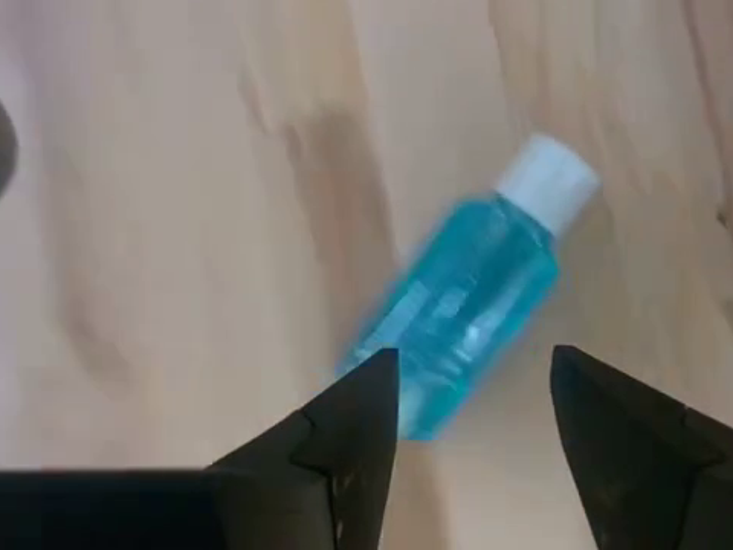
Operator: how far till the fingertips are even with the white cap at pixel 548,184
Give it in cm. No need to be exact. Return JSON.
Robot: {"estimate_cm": 4}
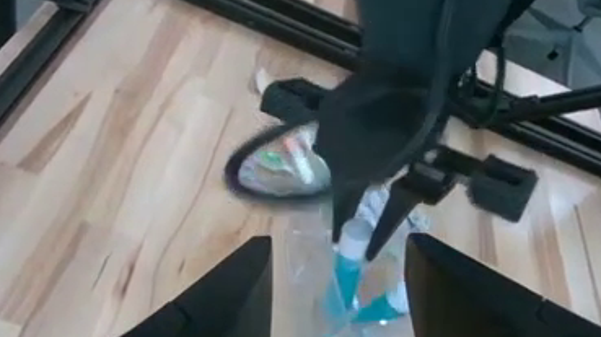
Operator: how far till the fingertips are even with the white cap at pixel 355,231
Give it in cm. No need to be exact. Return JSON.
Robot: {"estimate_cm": 23}
